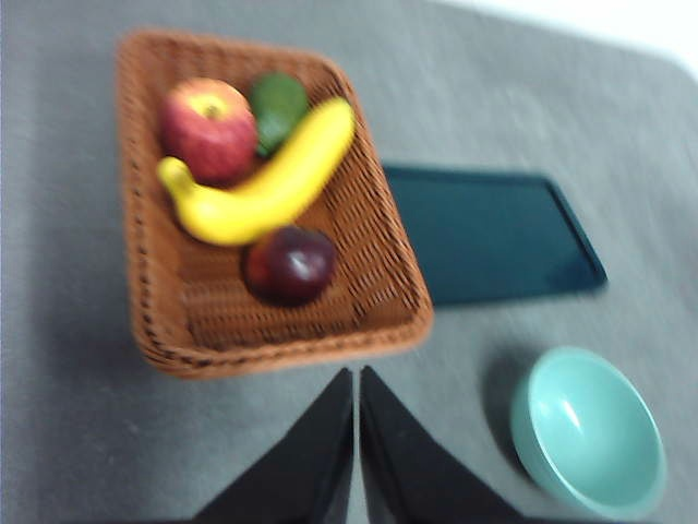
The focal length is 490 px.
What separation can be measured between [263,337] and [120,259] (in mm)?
116

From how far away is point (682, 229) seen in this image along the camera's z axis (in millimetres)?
668

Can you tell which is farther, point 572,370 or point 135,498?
point 572,370

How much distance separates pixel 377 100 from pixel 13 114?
1.145ft

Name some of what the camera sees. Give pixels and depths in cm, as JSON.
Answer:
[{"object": "wicker basket", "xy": [376, 317], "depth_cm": 37.7}, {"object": "banana", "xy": [263, 183], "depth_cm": 37.5}, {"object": "plum", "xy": [289, 265], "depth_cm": 32.7}]

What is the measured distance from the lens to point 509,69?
721 millimetres

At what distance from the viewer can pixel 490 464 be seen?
383 millimetres

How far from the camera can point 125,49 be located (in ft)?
1.241

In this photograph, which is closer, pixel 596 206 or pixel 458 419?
pixel 458 419

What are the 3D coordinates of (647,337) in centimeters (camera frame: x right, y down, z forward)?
(30.7, 8.0, 52.7)

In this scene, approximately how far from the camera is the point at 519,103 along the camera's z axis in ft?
2.239

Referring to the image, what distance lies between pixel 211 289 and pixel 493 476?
0.836 ft

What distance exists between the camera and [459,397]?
403 millimetres

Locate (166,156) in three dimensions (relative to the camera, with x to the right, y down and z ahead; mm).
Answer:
(-142, -79, 371)

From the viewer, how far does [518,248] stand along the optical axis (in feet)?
1.706

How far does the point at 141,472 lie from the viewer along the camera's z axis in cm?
29.4

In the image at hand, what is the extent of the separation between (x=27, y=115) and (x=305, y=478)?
1.394 ft

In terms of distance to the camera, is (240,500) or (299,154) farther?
(299,154)
